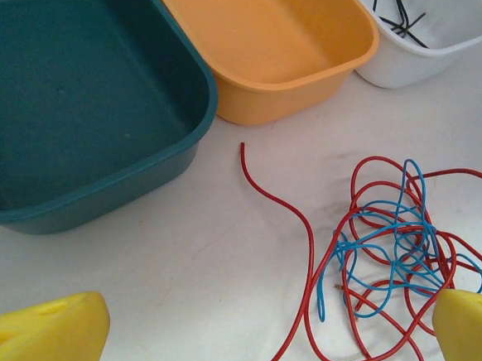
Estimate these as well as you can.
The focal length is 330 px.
Which way does the white bin at 460,19 travel if it's shoved inward, toward the photo's middle, left or right?
Answer:
left
If I flick the white bin at 460,19 sideways toward whichever left-or-right border of the image is closest, does it go right or left?
Answer:
right
With x increasing rightward, is the step dx from the teal bin at 108,96 to the image centre positive?
Answer:
yes
